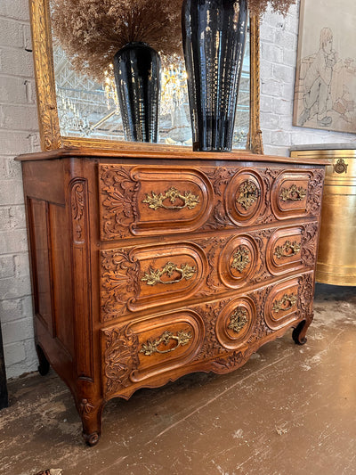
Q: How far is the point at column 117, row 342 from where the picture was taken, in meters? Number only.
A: 1.57
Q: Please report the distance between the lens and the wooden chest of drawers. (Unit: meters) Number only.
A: 1.62
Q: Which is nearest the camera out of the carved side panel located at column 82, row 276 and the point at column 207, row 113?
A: carved side panel located at column 82, row 276
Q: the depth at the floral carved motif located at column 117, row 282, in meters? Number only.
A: 1.52
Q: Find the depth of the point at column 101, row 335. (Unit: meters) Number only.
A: 1.53
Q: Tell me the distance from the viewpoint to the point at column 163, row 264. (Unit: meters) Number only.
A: 1.61
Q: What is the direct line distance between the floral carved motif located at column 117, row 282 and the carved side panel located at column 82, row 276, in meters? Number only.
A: 0.12
